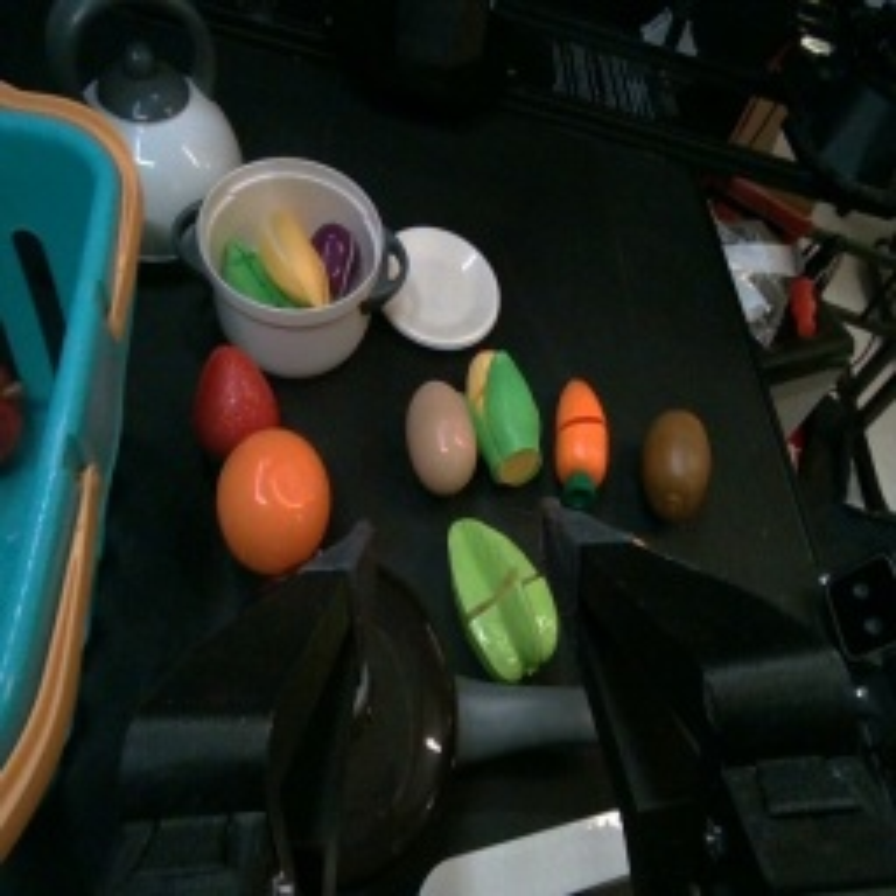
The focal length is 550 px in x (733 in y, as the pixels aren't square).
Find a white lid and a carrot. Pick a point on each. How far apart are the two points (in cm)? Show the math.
White lid: pixel (439, 295), depth ≈ 43.6 cm
Carrot: pixel (582, 435), depth ≈ 36.8 cm
Offset across the image ≈ 12.9 cm
Depth offset = 43.6 − 36.8 = 6.8 cm
Distance = √(offset across the image² + depth offset²) = √(12.9² + 6.8²) = 14.6 cm
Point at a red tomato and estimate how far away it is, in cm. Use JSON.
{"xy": [229, 397], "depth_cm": 31.6}
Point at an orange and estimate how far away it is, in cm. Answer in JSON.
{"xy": [271, 498], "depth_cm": 28.4}
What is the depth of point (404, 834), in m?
0.225
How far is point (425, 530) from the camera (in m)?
0.346
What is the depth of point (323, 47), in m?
0.566
